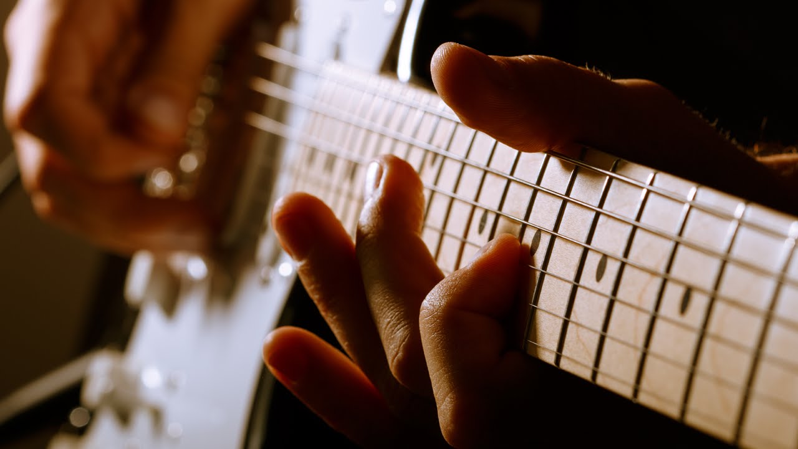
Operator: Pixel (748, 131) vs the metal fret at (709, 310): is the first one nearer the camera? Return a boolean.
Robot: false
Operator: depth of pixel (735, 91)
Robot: In this image, the depth of pixel (735, 91) is roughly 23.1 cm.
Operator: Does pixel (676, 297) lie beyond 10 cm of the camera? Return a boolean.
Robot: true
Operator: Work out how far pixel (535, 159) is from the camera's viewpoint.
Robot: Pixel (535, 159) has a depth from the camera of 20.7 cm.
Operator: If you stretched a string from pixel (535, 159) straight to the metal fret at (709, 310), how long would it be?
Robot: The straight-line distance between pixel (535, 159) and the metal fret at (709, 310) is 5.7 cm.
